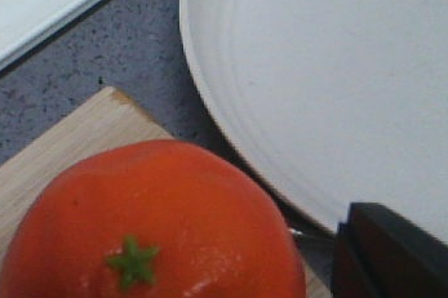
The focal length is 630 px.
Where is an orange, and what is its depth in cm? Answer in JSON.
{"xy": [152, 292], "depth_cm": 12.4}
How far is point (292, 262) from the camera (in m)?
0.139
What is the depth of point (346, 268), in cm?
10.9
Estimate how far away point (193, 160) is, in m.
0.145
